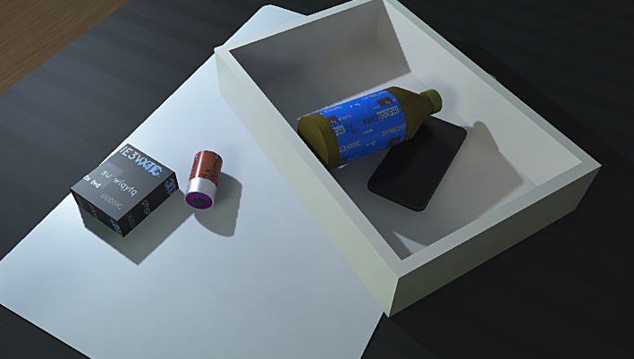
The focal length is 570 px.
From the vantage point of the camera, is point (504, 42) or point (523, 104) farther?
point (504, 42)

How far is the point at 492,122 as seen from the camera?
697 mm

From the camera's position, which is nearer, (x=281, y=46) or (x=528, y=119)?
(x=528, y=119)

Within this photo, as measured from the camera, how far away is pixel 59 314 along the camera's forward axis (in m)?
0.556

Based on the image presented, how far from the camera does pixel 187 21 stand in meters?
0.875

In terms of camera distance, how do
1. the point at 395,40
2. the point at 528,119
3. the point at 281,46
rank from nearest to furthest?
the point at 528,119
the point at 281,46
the point at 395,40

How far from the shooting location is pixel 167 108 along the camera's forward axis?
748 mm

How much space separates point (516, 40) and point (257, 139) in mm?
429

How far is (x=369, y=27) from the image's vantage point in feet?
2.688

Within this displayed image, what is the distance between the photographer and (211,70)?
0.800m

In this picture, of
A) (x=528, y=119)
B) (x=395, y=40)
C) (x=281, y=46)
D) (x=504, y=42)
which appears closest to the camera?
(x=528, y=119)

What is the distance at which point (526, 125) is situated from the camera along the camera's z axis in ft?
2.132

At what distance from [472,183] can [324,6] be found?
0.402 m

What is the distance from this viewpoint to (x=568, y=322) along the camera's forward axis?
56.6cm

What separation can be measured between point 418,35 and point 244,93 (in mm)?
247

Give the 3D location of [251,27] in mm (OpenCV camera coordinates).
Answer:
(-99, -230, 867)

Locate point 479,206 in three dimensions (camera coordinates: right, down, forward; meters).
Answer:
(0.183, 0.030, 0.651)

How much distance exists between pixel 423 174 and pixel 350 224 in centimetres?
15.7

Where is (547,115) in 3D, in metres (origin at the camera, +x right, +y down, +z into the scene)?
(0.300, -0.083, 0.756)

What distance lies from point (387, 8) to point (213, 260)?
16.69 inches

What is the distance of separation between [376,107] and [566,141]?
0.670ft

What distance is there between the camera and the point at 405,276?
511 millimetres
